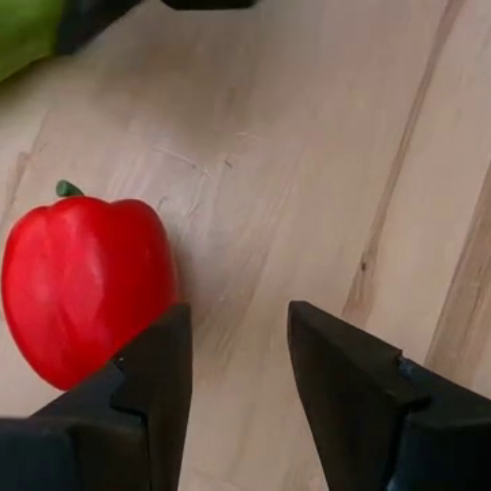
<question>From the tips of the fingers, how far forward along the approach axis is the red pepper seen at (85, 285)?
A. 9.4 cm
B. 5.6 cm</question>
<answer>B</answer>
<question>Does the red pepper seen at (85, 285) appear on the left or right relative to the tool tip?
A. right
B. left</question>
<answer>B</answer>
